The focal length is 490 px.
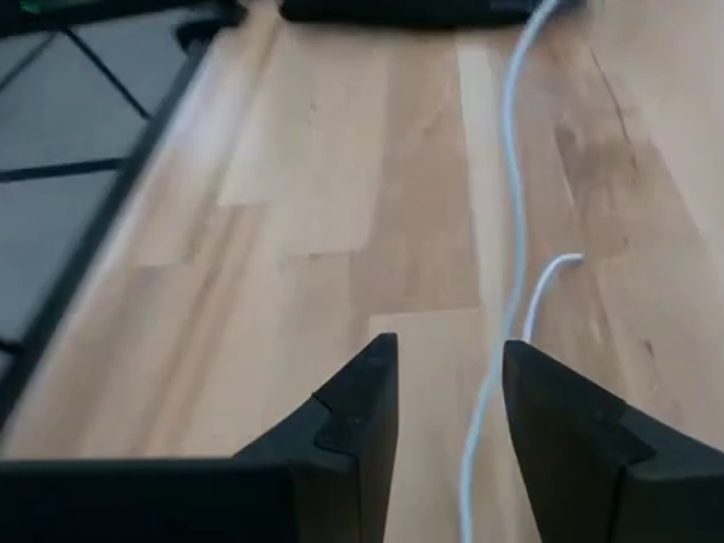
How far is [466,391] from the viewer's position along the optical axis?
164mm

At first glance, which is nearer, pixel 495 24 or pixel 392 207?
pixel 392 207

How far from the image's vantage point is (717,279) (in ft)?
0.544

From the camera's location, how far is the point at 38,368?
0.216 meters

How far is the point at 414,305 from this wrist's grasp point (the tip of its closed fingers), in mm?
84

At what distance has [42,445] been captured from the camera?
19.1 centimetres

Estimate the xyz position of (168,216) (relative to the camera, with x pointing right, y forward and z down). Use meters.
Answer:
(-0.099, 0.262, -0.028)

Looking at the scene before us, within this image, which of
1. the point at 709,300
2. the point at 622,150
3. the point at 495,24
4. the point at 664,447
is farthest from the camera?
the point at 495,24

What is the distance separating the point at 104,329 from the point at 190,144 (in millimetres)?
131

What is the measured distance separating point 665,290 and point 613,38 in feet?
0.610

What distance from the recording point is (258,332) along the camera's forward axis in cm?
20.1

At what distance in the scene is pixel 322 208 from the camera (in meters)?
0.239

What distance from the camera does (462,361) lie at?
0.171m

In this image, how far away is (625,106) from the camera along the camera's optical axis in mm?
237

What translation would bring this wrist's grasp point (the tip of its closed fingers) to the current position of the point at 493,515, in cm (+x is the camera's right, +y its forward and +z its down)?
(1.7, 3.1, 5.2)

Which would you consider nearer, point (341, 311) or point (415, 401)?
point (415, 401)

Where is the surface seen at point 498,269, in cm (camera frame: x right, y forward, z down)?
(5.5, 19.2, -0.1)

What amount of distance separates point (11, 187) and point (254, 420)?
210.2 cm

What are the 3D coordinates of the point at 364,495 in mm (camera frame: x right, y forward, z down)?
(0, 64, 29)

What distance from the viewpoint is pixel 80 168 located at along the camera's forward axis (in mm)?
1801

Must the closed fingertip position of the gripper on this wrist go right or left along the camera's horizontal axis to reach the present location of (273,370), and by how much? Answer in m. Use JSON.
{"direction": "left", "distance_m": 0.054}

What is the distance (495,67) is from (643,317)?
18.4 cm

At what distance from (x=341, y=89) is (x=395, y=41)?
0.061m

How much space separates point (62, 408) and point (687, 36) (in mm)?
361

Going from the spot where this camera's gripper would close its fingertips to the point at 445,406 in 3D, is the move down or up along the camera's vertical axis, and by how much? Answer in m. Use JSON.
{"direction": "down", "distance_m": 0.026}

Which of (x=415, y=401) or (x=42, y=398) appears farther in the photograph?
(x=42, y=398)

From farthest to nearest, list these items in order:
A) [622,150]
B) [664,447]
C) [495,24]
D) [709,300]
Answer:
[495,24], [622,150], [709,300], [664,447]
